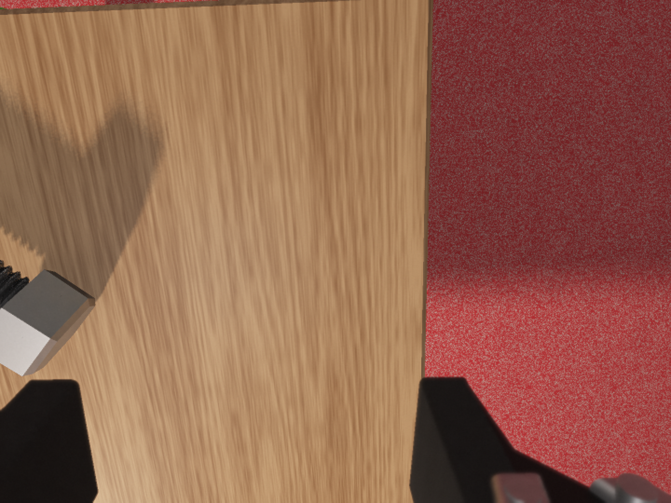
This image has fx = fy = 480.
Question: Measure pixel (57, 331) to pixel (486, 47), straight line. Report lengths in centimetres. Tell me briefly.
Answer: Estimated: 105.7 cm.

Question: What is the depth value of pixel (91, 346)? Report lengths in centimetres. Tell me briefly.
Answer: Depth: 18.7 cm.

Question: Which is nearer in depth, pixel (444, 205) or pixel (57, 331)? Answer in a sentence.
Answer: Pixel (57, 331) is in front.

Question: What is the distance between the camera and pixel (125, 364)? Report lengths in centimetres. Tell me briefly.
Answer: About 19.0 cm.

Question: What is the range offset of pixel (540, 318) behind pixel (486, 47)? Report lengths in centimetres. Tell me briefly.
Answer: By about 20.8 cm.

Question: What depth does the camera see pixel (640, 249) at? Report lengths in centimetres. Answer in a sentence.
Answer: I'd estimate 116.7 cm.

